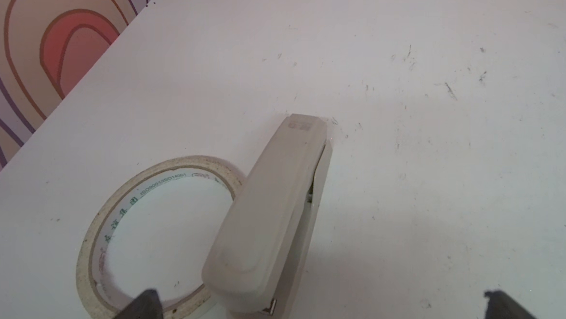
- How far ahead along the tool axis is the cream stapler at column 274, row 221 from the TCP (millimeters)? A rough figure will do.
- 45 mm
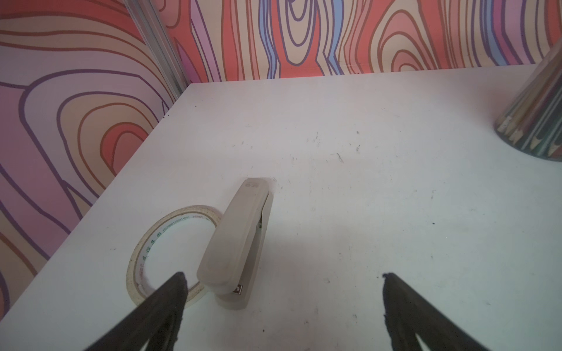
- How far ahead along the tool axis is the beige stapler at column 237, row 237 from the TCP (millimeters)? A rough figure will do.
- 58 mm
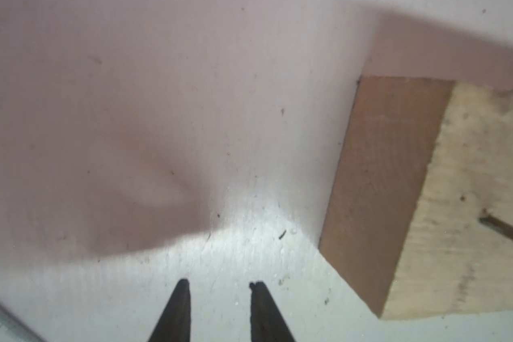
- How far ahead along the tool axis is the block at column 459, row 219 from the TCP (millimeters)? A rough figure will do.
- 10 mm
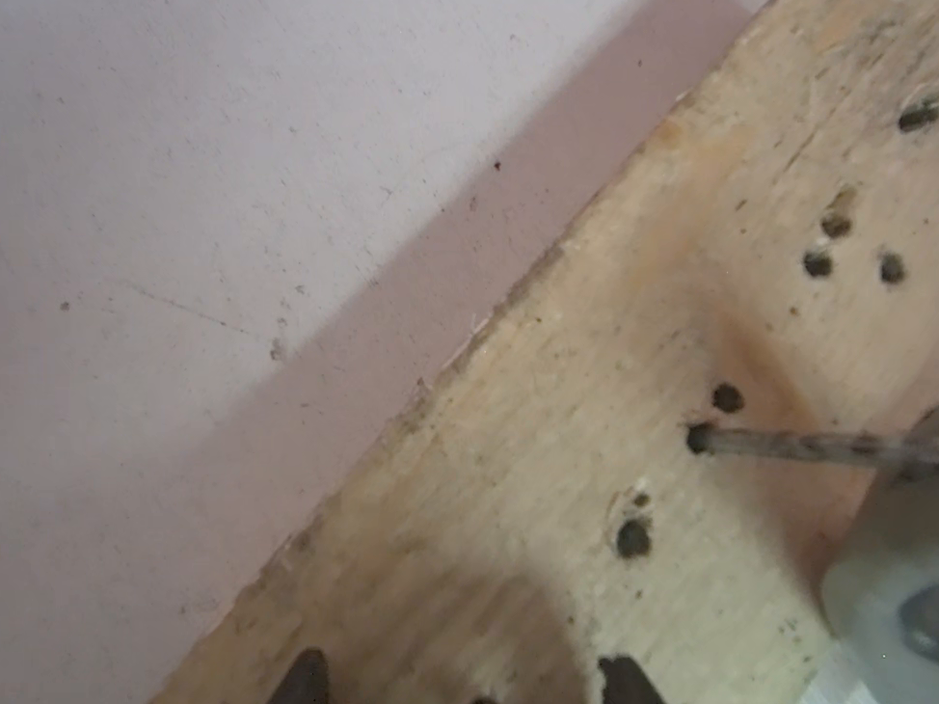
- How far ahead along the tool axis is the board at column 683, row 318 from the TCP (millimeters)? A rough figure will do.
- 37 mm
